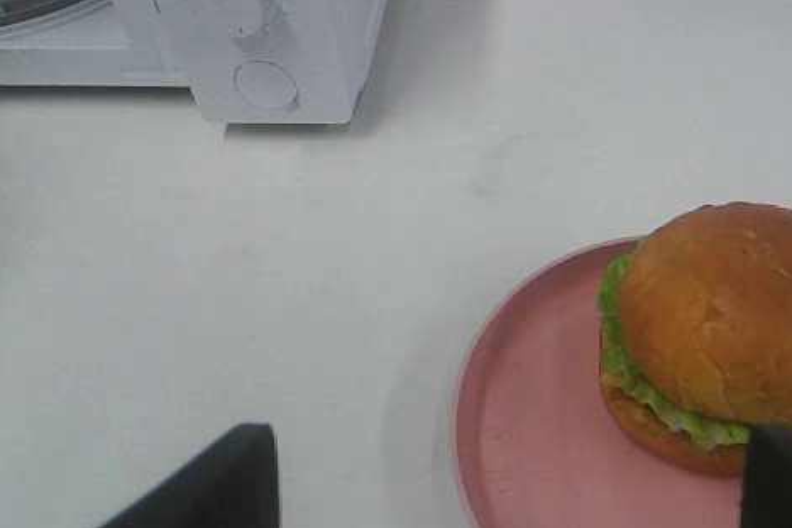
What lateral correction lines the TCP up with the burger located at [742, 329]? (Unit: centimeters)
right by 8.6
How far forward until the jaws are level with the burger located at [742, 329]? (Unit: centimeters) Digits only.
17.4
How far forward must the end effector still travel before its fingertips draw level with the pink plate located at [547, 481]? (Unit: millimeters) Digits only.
214
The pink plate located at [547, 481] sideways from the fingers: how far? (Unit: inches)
right by 0.8
